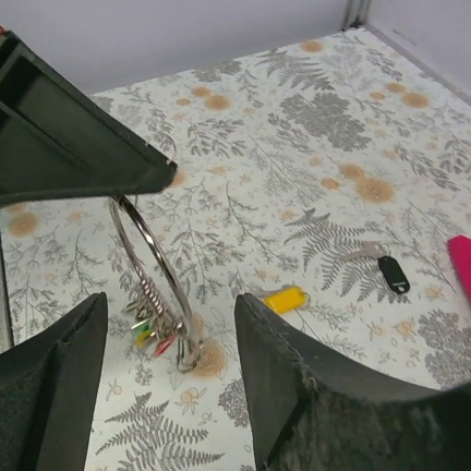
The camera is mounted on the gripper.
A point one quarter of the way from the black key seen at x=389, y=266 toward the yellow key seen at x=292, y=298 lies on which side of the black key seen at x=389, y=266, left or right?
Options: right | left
left

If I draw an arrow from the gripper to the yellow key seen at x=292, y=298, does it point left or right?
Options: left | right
right

